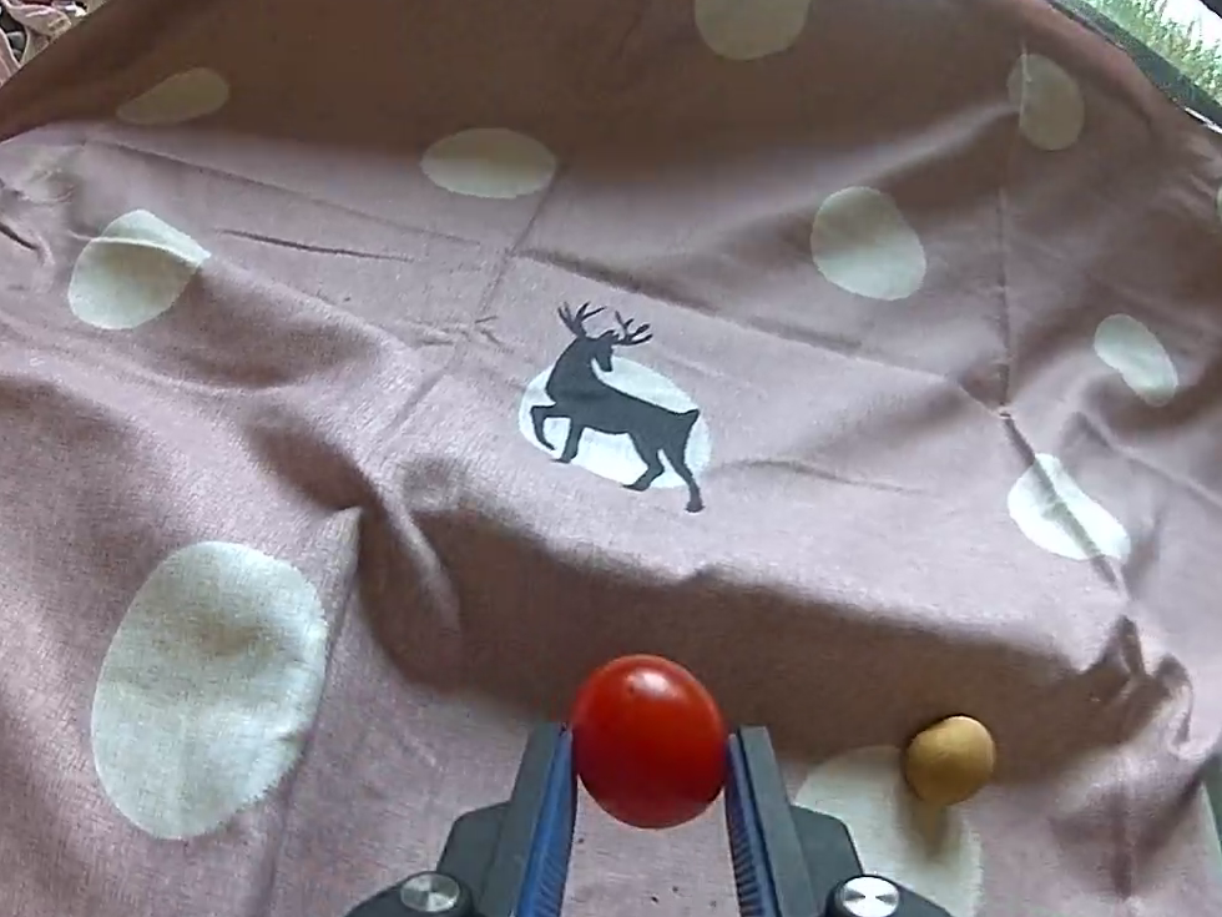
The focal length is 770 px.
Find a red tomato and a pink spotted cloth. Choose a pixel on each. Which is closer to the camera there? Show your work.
Red tomato: at (645, 720), depth ≈ 11.4 cm
Pink spotted cloth: at (140, 557), depth ≈ 15.9 cm
Compare the depths: 11.4 < 15.9
Closer to the camera: red tomato
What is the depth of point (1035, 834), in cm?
21.4
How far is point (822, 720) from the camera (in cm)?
21.1
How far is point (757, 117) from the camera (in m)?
0.366
